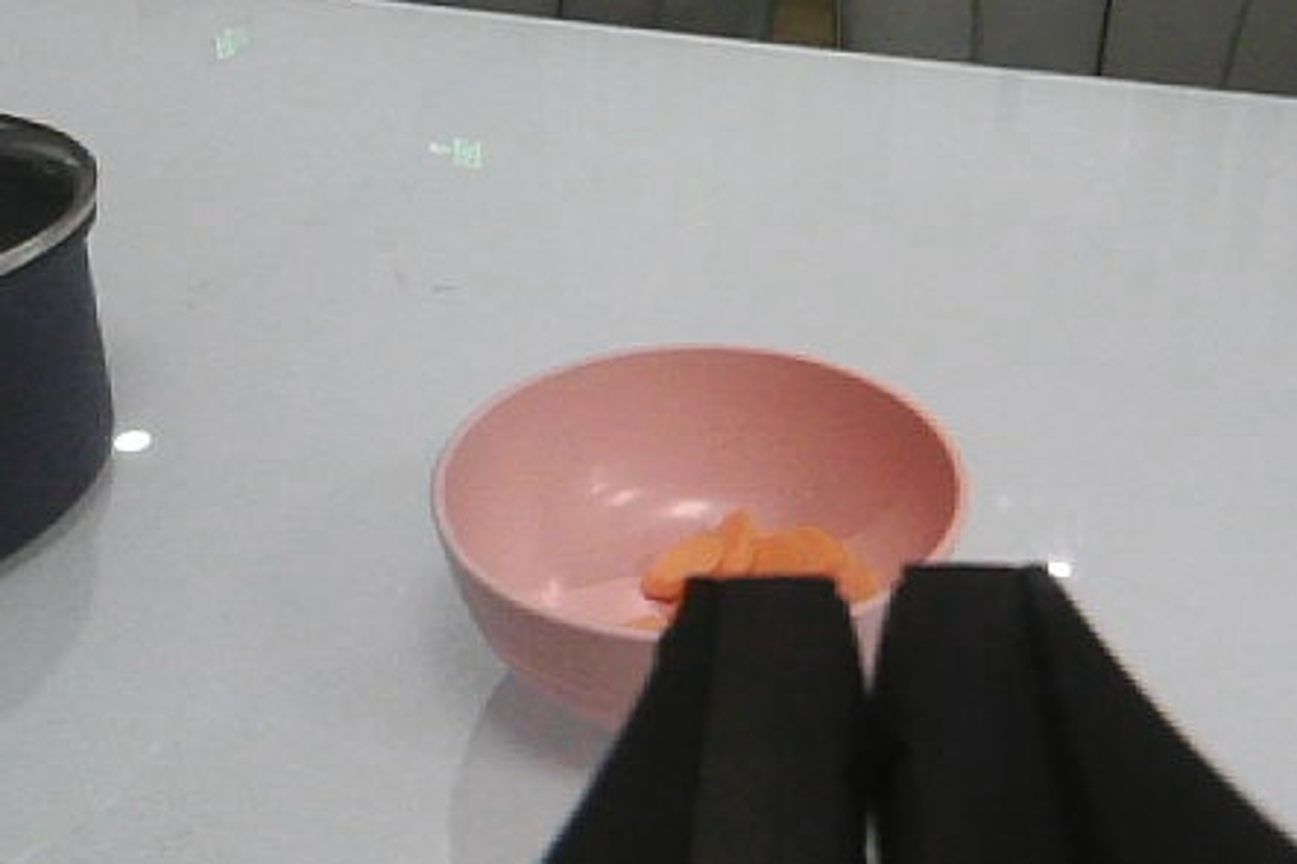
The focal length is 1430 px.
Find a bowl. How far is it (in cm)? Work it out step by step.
Pixel: (613, 458)
Opposite edges: (459, 581), (953, 445)
Size in the image = sqrt((953 - 459)^2 + (581 - 445)^2) = 512 px
Real size: about 13.9 cm
Distance = focal length * real size / size in the image = 1430 * 13.9 / 512 = 38.8 cm
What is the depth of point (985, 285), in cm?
61.9
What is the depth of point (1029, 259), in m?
0.65
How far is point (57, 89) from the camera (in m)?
0.79
